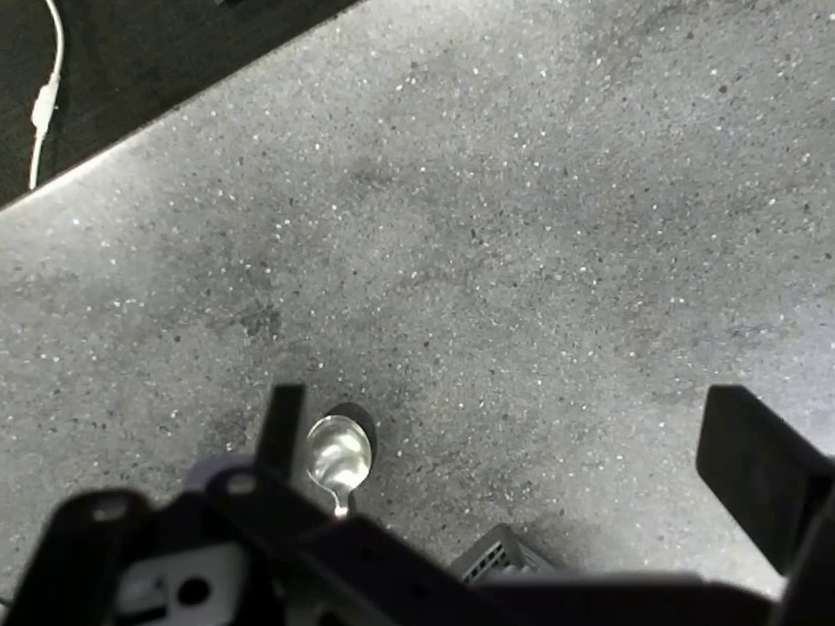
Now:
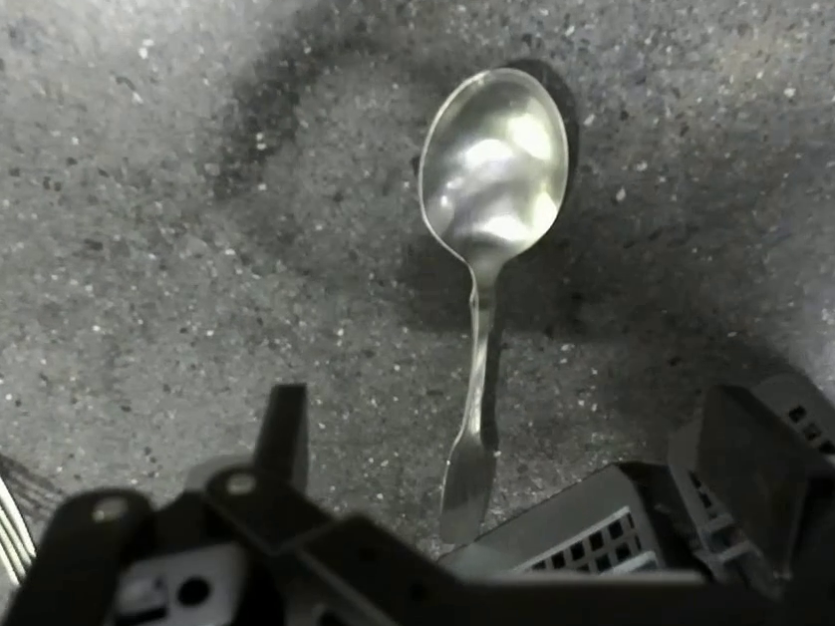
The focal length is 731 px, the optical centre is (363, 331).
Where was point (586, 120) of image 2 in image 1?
[376, 424]
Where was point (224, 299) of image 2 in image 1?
hidden
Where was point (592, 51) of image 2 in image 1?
[373, 397]
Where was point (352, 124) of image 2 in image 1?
hidden
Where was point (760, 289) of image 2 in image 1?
[473, 488]
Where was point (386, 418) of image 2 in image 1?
hidden
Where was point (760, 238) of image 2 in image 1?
[466, 465]
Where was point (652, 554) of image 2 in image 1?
hidden
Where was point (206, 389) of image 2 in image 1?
hidden
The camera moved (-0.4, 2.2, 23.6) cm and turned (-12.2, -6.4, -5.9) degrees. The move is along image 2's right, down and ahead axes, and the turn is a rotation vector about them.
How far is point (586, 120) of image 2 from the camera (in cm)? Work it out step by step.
Same point in image 1: (376, 424)
Lens distortion: small
Corrected for the turn = (376, 424) rotated by (12.2, 6.4, 5.9) degrees = (456, 273)
Disparity in y = 273 − 120 = 153 px
Pixels from centre = 273 − 331 = -58 px
Depth = (focal length × move down − pixels from centre × move ahead) / disparity = (731 × 2.2 − (-58) × 23.6) / 153 = (1608.2 − (-1368.8)) / 153 = 2977 / 153 = 19.5 cm
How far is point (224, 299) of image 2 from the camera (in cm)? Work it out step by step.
Same point in image 1: hidden, so can't triangulate
Estimated depth ≈ 22.8 cm
